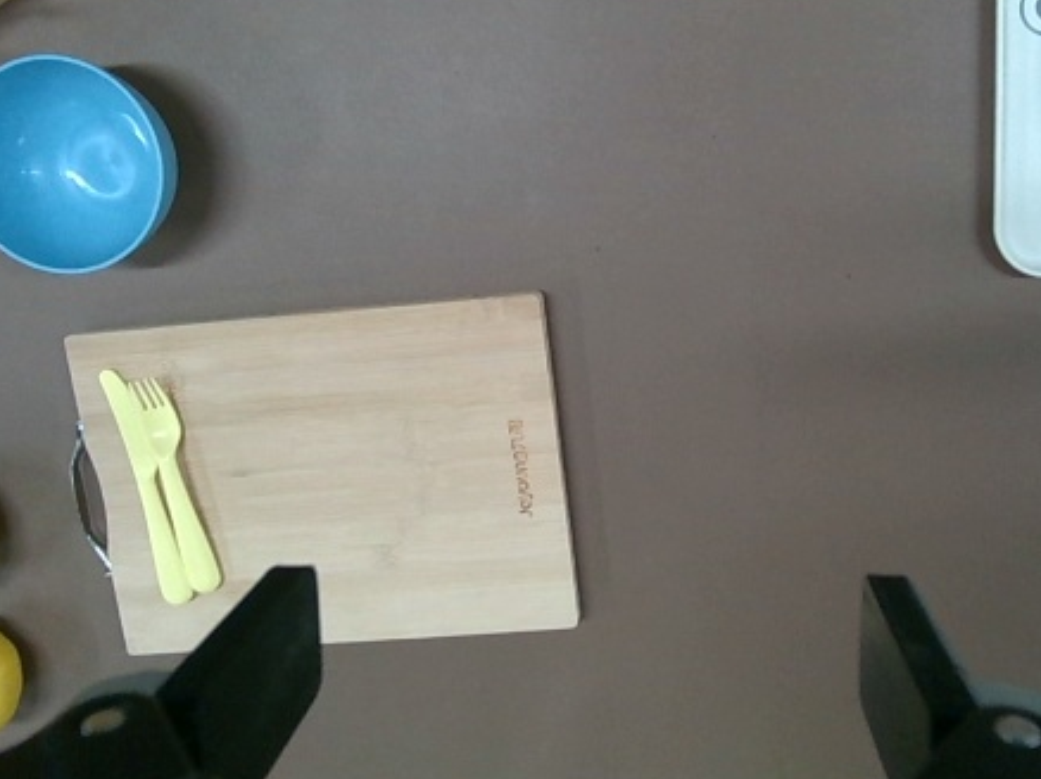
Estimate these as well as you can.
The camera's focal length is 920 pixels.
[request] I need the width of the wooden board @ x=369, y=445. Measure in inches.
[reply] 12.7 in.
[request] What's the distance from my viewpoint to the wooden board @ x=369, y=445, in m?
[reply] 0.629 m.
